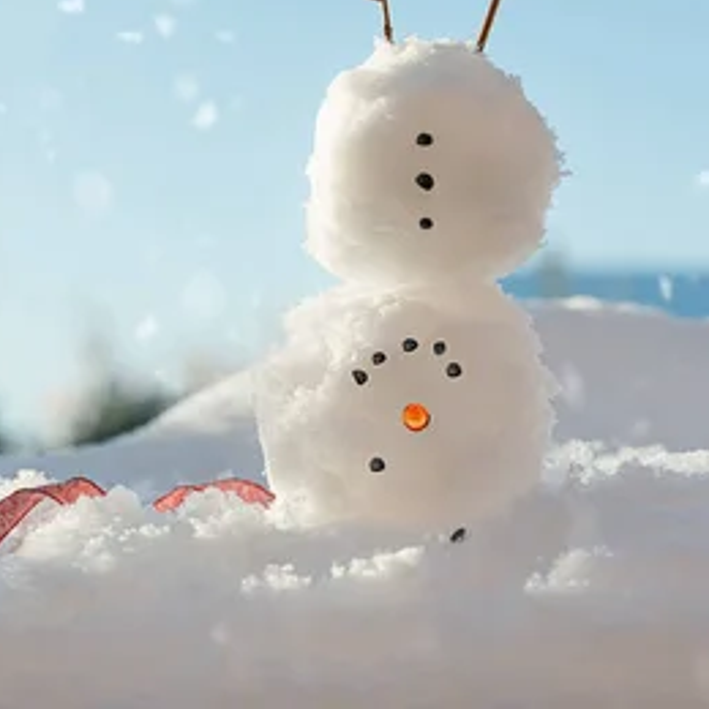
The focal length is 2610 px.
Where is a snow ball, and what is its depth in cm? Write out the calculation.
Pixel: (404, 407)
Opposite edges: (257, 426), (552, 391)
Apparent size = sqrt((552 - 257)^2 + (426 - 391)^2) = 297 px
Physical size: about 9.5 cm
Distance = focal length * physical size / apparent size = 2610 * 9.5 / 297 = 83.5 cm
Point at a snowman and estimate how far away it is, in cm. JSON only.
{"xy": [421, 282], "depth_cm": 84.8}
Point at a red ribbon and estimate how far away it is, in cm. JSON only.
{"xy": [4, 527], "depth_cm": 81.9}
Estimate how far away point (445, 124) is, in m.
0.833
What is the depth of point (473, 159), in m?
0.835
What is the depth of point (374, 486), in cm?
83.0
